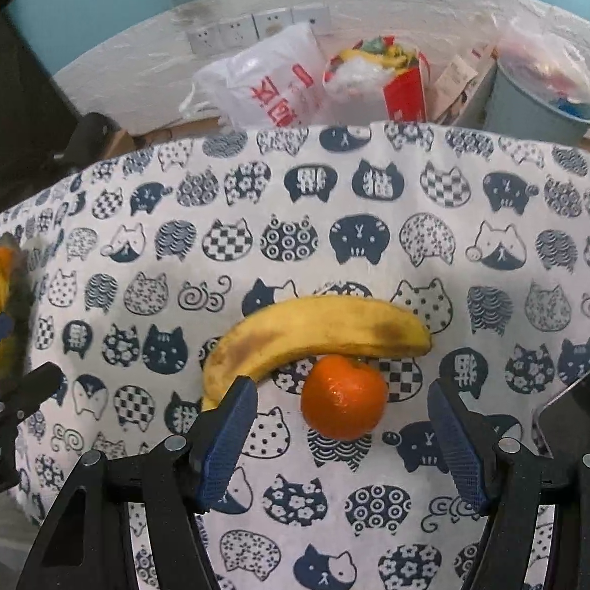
Along the camera's viewing axis, the tablecloth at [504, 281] is 194 millimeters out.
From the image, the width of the orange is estimated at 45 millimeters.
The z-distance from the camera to the banana is 168 millimeters.
The photo places the orange at a depth of 149 millimeters.
Going straight from the orange at [344, 405] to the tablecloth covers 138 millimeters.
